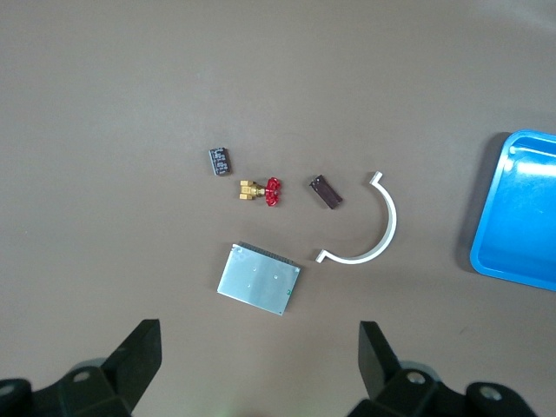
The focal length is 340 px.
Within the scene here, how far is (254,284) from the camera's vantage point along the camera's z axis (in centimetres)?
61.7

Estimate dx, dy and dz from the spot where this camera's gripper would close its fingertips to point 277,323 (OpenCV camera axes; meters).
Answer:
(0.004, 0.158, 0.500)

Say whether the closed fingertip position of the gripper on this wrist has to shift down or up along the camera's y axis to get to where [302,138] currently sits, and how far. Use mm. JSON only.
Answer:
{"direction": "up", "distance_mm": 197}

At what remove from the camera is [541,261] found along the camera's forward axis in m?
0.625

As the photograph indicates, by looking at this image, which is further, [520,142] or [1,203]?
[1,203]

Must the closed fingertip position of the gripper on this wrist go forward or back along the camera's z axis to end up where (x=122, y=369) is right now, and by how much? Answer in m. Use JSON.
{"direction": "back", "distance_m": 0.047}

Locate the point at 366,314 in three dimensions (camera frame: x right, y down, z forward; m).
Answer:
(0.166, 0.200, 0.655)

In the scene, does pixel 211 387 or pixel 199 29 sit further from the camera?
pixel 211 387

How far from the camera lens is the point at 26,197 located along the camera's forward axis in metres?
0.655

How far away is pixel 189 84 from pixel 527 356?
0.829m

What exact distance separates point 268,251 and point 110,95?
415mm

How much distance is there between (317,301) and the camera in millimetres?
656

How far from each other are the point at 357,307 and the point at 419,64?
1.518 feet

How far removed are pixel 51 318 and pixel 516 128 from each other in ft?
3.185

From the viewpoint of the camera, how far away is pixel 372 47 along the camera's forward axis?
594 mm

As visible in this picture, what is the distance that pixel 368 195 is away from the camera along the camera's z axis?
0.626m

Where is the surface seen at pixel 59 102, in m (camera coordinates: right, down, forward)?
(-0.417, -0.208, 0.629)

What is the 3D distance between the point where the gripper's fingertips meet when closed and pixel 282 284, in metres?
0.456

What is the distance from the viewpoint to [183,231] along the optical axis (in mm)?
650

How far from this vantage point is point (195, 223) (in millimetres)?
647

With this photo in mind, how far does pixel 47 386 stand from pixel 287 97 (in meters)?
0.769

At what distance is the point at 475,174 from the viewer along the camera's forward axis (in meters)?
0.613

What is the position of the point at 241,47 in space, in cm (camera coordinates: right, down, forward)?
(-7.0, -29.7, 60.3)

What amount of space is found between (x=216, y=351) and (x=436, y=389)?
25.41 inches
